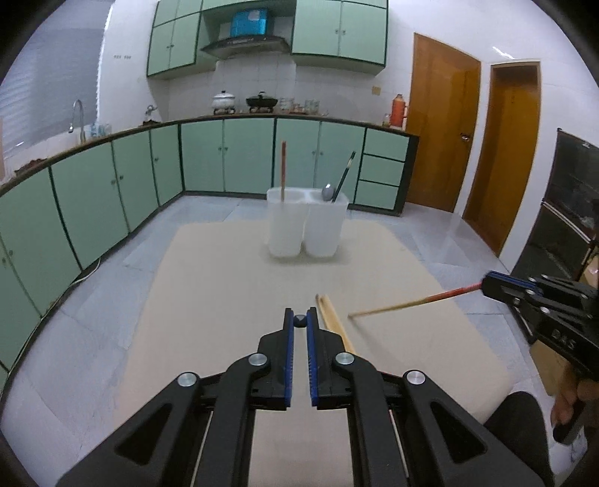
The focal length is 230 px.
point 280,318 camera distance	0.3 m
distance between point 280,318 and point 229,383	0.3 m
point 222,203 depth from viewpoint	1.9 m
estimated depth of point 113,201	1.1 m
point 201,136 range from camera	1.7 m
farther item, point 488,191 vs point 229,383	point 488,191
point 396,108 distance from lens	1.6 m
